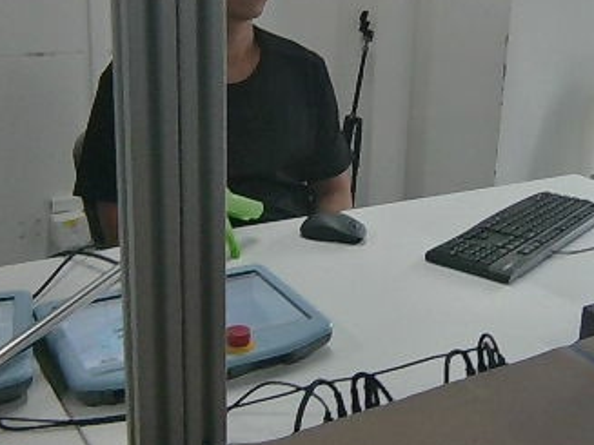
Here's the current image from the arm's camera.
Q1. Would you say the spot at (222, 296) or the spot at (551, 365) is farther from the camera?
(1) the spot at (551, 365)
(2) the spot at (222, 296)
A1. 1

Q2. what is distance of the spot at (538, 382) to the camera
(1) 10.0 inches
(2) 64.8 inches
(3) 18.7 inches
(4) 34.8 inches
A2. 4

Q3. Would you say the spot at (396, 427) or the spot at (278, 226) is farther from the camera?
(1) the spot at (396, 427)
(2) the spot at (278, 226)
A3. 2

